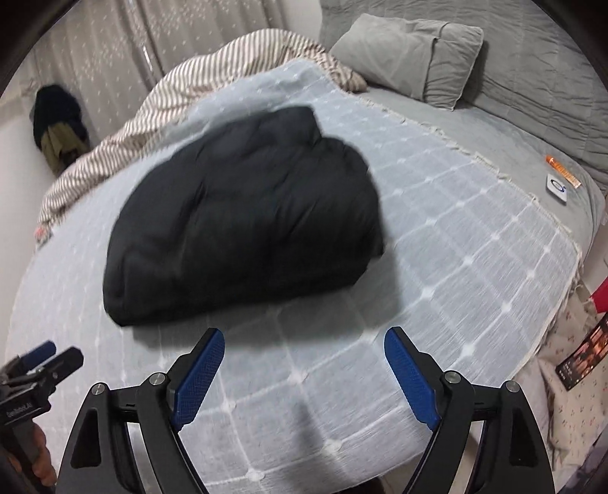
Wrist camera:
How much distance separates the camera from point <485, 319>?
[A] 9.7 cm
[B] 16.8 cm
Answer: B
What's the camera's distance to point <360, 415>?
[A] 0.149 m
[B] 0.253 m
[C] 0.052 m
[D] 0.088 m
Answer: A
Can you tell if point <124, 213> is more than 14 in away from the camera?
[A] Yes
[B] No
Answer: B
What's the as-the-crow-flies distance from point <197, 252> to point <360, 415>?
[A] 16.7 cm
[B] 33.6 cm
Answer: A
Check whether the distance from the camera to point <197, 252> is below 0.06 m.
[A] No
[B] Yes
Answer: A
